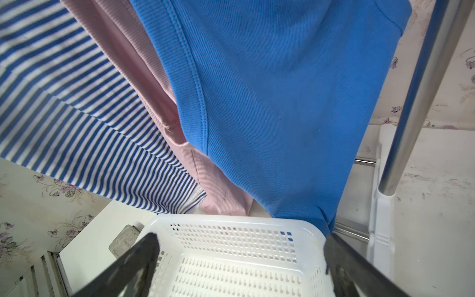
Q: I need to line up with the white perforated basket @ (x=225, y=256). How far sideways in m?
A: Something like 0.031 metres left.
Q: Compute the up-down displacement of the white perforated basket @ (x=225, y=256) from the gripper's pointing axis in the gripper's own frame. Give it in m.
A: You need 0.256 metres down.
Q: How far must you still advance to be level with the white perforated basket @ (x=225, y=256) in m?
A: Approx. 0.153 metres.
